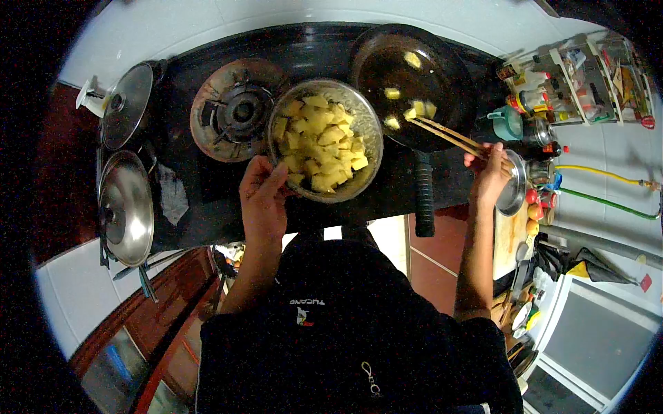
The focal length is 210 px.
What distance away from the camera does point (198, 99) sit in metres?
0.343

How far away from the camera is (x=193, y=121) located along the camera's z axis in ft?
1.155

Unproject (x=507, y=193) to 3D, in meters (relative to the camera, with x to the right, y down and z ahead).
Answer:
(0.633, -0.074, 0.716)

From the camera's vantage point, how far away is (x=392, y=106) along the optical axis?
1.446 feet

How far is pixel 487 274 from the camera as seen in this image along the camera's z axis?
313mm

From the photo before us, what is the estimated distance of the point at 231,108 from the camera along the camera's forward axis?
403mm

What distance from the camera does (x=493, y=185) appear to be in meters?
0.289

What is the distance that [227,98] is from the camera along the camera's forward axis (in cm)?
39.6

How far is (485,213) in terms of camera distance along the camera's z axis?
303 mm

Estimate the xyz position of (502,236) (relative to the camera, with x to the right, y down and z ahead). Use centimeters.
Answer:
(60.8, 10.4, 71.5)

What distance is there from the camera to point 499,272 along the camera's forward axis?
742 millimetres
